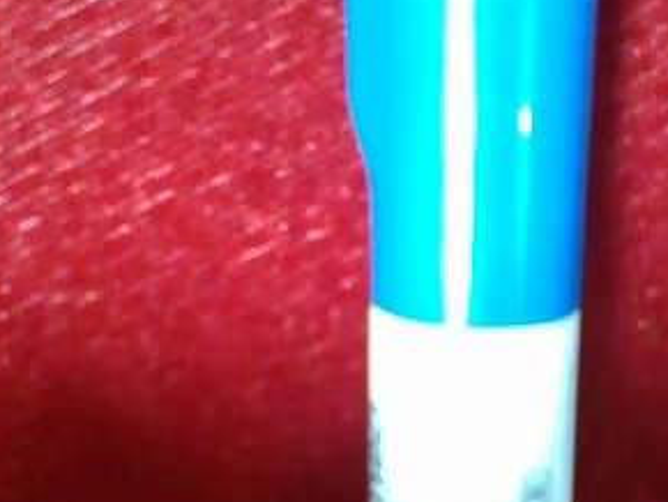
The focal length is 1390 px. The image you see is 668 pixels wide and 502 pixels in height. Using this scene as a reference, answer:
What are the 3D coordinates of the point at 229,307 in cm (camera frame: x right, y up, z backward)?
(-0.8, -0.4, -10.0)

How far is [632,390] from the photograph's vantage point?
0.098 meters

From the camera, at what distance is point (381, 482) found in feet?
0.297

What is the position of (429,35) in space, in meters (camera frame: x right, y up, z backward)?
(0.005, 0.012, -0.081)

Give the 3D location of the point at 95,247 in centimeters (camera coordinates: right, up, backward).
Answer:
(-1.7, 0.0, -10.1)

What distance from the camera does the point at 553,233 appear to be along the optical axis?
8.4cm

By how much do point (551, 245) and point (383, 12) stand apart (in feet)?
0.056

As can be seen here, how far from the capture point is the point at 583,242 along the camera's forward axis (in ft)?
0.318

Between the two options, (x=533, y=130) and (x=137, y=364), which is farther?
(x=137, y=364)

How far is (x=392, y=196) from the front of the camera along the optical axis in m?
0.085

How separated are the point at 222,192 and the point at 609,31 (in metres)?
0.029

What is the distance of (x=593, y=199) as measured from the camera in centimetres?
9.6

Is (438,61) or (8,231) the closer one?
(438,61)

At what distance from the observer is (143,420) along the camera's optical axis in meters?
0.103

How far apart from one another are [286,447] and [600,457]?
23mm

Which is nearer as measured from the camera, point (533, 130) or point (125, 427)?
point (533, 130)

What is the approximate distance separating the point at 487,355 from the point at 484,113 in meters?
0.015

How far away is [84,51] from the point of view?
0.098m

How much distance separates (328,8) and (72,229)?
0.079ft

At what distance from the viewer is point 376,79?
0.277 feet
